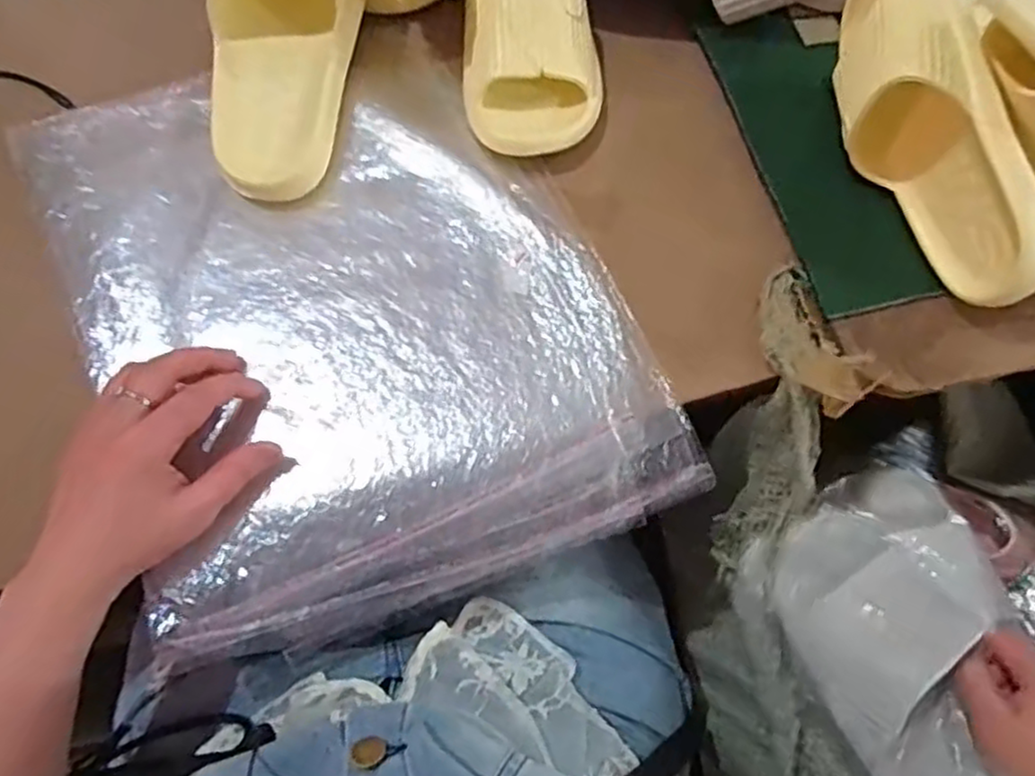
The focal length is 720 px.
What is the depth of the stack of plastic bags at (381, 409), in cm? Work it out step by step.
Edges: (146, 629), (712, 469)
Physical size ≈ 39.7 cm
Size in pixels = √((712 − 146)² + (629 − 469)²) = 588 px
Distance = focal length × physical size ÷ size in pixels = 720 × 39.7 ÷ 588 = 48.6 cm
